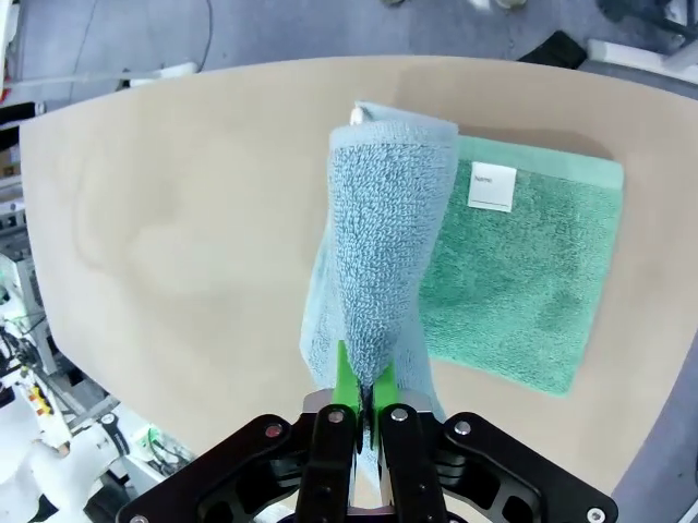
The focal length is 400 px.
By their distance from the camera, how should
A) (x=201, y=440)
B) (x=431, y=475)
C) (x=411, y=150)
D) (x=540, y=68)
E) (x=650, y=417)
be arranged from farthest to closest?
(x=201, y=440)
(x=650, y=417)
(x=540, y=68)
(x=411, y=150)
(x=431, y=475)

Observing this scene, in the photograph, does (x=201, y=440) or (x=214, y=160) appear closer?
(x=214, y=160)

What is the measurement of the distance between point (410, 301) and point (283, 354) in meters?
0.331

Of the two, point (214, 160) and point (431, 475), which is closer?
point (431, 475)

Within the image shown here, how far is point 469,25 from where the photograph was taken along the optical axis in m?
0.958

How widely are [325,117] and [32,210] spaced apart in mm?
811

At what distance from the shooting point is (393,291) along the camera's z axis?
0.124 metres

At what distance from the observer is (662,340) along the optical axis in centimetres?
24.7

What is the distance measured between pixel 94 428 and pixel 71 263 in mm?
468

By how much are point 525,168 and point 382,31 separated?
1.067 meters

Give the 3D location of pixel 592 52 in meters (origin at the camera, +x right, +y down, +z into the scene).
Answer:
(0.644, -0.584, 0.798)

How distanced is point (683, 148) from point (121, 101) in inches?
24.60

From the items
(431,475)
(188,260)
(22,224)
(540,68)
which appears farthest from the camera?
(22,224)

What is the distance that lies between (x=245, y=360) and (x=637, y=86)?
487mm

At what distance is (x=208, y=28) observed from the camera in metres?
1.345

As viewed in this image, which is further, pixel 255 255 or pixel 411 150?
pixel 255 255

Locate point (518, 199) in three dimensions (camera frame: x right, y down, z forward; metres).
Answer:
(0.117, -0.050, 0.257)

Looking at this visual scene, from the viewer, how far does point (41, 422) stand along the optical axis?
165.8 centimetres

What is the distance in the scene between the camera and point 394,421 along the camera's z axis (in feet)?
0.329

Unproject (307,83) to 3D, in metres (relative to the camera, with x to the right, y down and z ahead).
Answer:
(-0.039, -0.168, 0.325)

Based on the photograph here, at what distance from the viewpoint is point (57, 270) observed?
2.283ft

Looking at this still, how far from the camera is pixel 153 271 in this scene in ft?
1.660

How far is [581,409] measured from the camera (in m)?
0.294
